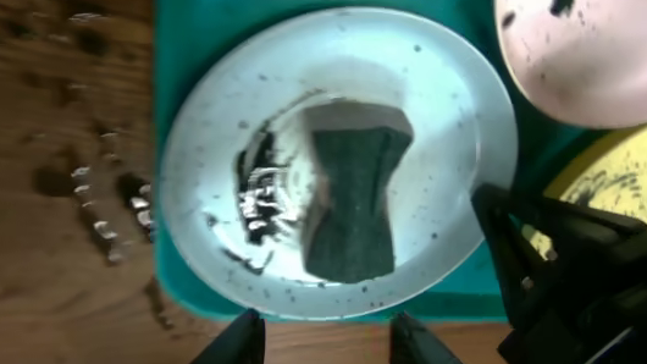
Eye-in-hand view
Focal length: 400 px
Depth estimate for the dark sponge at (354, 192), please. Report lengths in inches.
7.5

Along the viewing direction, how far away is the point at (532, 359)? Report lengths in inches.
6.6

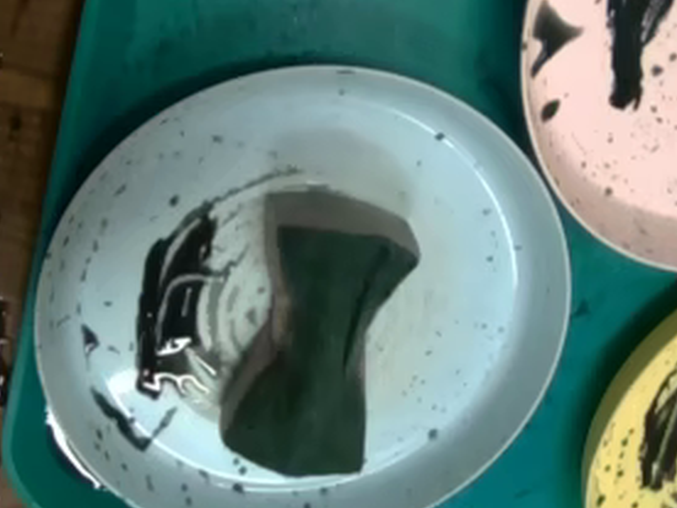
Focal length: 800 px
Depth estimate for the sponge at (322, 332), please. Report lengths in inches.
10.1

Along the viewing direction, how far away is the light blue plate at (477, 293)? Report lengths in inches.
12.0

